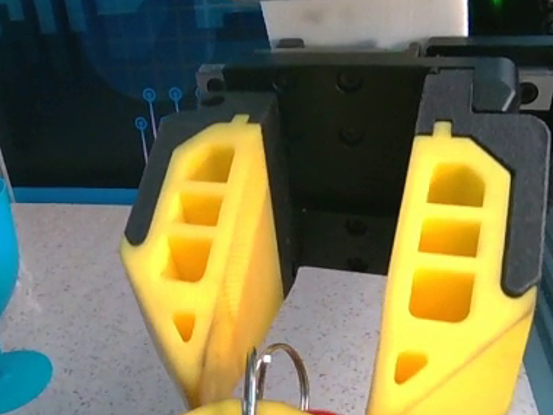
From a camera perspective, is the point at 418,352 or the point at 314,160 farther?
the point at 314,160

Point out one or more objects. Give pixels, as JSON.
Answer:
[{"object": "keyring", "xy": [258, 387]}]

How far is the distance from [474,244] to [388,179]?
4.9cm

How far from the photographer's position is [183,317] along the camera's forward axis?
0.365ft

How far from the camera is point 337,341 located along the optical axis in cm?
47.6

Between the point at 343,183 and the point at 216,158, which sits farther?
the point at 343,183

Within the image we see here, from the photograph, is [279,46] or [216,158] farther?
[279,46]

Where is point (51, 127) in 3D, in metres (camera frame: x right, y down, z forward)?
(-0.321, -0.113, 0.795)

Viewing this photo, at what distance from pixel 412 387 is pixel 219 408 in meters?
0.033

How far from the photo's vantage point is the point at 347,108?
14.5 cm

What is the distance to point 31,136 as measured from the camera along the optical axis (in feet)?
2.646

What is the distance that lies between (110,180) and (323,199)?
0.704m

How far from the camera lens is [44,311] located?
53.4 centimetres

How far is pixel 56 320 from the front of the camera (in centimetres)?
52.1

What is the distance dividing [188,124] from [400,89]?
0.051 meters

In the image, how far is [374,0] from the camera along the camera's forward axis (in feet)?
0.478

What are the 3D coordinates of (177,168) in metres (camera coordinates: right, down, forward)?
(-0.023, -0.009, 0.129)

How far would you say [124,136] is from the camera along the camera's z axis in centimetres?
78.5
